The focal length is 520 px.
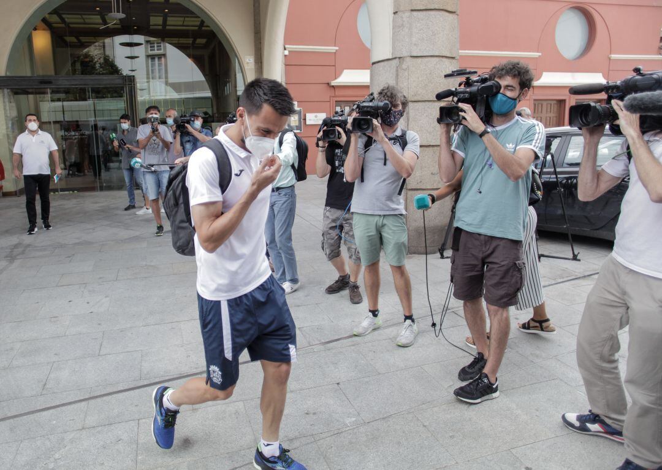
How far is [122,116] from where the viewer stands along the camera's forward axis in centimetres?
1045

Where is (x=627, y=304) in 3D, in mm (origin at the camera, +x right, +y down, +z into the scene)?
(1404, 329, 2438)

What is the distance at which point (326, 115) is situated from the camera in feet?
51.0

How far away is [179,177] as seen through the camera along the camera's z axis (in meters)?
2.44

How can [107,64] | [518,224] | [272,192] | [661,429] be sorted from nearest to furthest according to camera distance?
[661,429] → [518,224] → [272,192] → [107,64]

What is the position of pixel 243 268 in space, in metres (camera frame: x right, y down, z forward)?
(-0.41, 0.16, 2.39)

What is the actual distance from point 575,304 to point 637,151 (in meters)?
2.91

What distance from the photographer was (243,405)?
320 cm

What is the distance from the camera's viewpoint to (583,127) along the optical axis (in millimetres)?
2527

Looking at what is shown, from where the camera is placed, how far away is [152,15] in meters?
15.0

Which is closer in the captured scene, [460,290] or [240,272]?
[240,272]

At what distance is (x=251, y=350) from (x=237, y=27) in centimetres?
1347

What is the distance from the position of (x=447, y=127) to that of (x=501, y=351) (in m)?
1.40

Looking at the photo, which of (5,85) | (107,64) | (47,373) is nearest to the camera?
(47,373)

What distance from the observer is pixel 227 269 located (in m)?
2.36

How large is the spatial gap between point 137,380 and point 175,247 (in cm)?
147

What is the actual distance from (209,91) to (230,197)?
14901 mm

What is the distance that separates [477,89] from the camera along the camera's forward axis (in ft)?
9.87

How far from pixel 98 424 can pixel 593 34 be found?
19626 millimetres

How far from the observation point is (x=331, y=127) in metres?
4.30

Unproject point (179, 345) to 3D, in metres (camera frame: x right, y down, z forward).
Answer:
(-1.21, 0.87, 4.10)

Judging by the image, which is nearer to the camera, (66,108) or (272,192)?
(272,192)

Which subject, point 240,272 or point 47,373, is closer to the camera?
point 240,272
